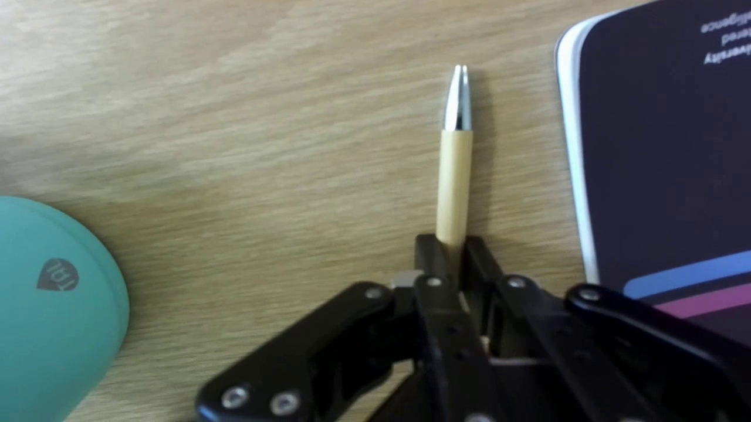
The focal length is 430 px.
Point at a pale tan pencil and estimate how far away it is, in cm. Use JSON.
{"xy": [454, 181], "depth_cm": 15.4}
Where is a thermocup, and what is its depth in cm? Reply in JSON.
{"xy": [52, 328], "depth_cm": 13.6}
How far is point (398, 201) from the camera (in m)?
0.164
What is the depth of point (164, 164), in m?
0.161
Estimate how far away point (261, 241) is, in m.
0.170
